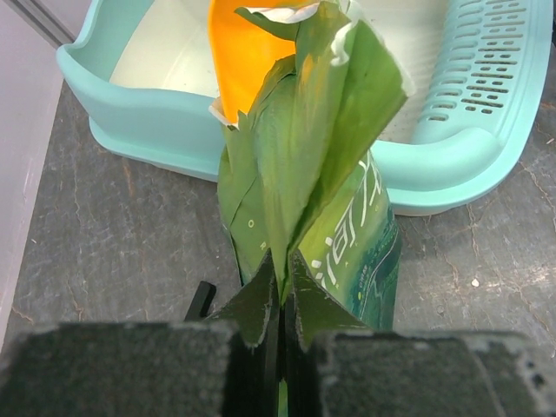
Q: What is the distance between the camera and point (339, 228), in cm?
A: 17.6 cm, roughly.
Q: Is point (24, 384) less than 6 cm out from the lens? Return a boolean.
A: True
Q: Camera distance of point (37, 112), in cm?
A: 60.6 cm or so.
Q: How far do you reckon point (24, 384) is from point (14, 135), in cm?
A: My estimate is 65.4 cm.
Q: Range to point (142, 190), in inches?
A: I'd say 19.8 in.
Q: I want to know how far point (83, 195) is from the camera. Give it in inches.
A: It's roughly 20.9 in from the lens.
